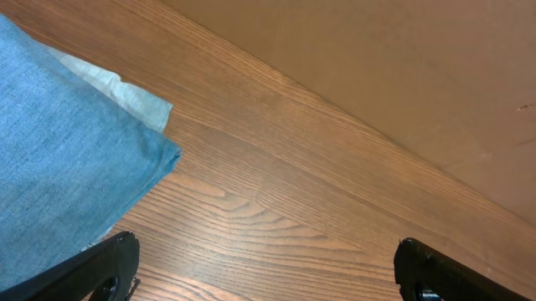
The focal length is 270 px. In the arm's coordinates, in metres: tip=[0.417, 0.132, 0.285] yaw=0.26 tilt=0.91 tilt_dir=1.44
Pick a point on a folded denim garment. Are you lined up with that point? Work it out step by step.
Folded denim garment: pixel (68, 159)
Spot straight below the gripper: (165, 251)
Gap right in the picture: about -0.114 m
Gap up in the picture: about 0.086 m
Picture right, in the arm's axes = (cos(yaw), sin(yaw)) = (cos(0.26), sin(0.26)) = (0.966, 0.257)
Picture up, in the arm's axes = (-sin(yaw), cos(yaw)) = (-0.257, 0.966)
Move = gap right * picture right + gap up * picture up = -0.114 * (0.966, 0.257) + 0.086 * (-0.257, 0.966) = (-0.132, 0.054) m
Target = tip + move = (0.417, 0.132) + (-0.132, 0.054) = (0.285, 0.186) m
Length of the move = sqrt((-0.132)^2 + 0.054^2) = 0.143 m
Lined up (within 0.02 m)? 0.143 >= 0.02, so no
